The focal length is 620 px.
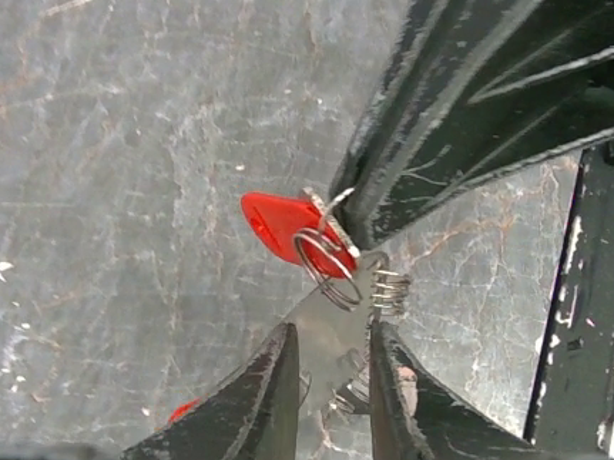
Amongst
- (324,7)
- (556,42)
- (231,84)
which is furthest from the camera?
(324,7)

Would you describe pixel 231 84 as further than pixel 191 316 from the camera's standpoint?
Yes

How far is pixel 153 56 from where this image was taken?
1.505 ft

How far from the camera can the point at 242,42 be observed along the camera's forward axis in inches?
18.50

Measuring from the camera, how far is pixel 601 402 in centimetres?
36.3

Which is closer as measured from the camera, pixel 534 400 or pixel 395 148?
pixel 395 148

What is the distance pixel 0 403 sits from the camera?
34.8 centimetres

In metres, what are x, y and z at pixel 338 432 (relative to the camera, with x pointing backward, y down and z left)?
(-0.350, 0.117, -0.018)

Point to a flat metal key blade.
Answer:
(342,321)

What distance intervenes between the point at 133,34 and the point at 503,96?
395mm

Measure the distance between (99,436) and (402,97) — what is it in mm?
293

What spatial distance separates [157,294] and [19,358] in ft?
0.278

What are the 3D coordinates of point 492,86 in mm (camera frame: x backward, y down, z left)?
(-126, -29, -38)

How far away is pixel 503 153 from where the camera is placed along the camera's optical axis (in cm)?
14.2

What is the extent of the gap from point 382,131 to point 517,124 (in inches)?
1.52

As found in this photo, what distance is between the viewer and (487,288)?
39.3 centimetres

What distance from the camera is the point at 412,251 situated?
0.402m

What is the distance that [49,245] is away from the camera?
39.1cm

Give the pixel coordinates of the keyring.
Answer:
[332, 264]
